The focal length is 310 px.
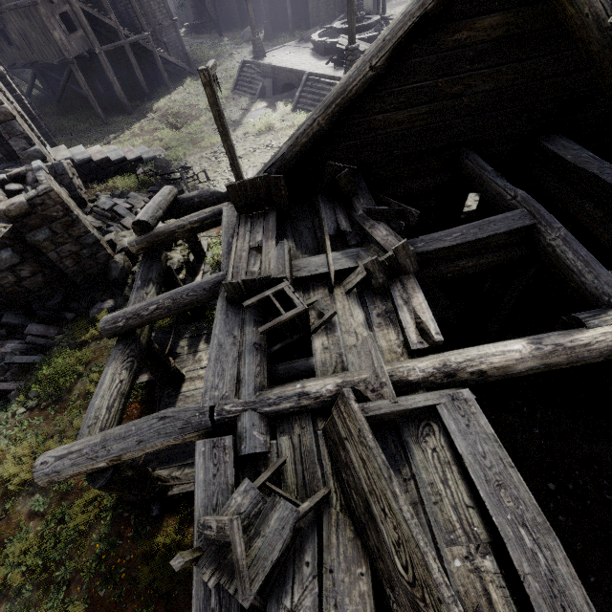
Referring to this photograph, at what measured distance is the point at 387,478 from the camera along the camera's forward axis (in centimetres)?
224

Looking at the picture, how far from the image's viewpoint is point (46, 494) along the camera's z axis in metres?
6.01

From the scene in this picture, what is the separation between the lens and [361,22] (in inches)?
798

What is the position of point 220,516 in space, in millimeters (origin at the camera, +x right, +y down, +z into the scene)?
(-633, 1558, 2262)

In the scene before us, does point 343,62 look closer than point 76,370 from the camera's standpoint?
No

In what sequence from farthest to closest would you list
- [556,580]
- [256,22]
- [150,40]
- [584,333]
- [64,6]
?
[256,22] → [150,40] → [64,6] → [584,333] → [556,580]

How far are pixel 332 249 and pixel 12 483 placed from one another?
24.9 ft

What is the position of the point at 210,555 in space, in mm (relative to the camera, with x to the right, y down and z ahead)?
(-700, 1832, 2250)

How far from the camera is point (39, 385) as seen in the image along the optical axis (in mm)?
7668

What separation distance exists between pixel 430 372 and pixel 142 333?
197 inches

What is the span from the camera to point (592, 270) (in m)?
3.79

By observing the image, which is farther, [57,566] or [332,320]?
[57,566]

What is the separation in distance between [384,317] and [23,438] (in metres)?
8.23

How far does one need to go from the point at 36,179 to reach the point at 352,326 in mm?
9492

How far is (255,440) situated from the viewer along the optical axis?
310 centimetres

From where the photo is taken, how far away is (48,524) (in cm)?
562

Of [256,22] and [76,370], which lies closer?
[76,370]

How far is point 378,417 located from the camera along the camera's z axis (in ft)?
9.43

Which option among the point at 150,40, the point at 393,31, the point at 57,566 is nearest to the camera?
the point at 393,31

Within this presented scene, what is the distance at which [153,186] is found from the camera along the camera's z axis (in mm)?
14562

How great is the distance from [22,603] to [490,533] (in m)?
7.31

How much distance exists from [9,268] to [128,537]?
7.69 m

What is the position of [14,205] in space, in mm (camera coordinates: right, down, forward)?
(-7133, -2471, 7496)
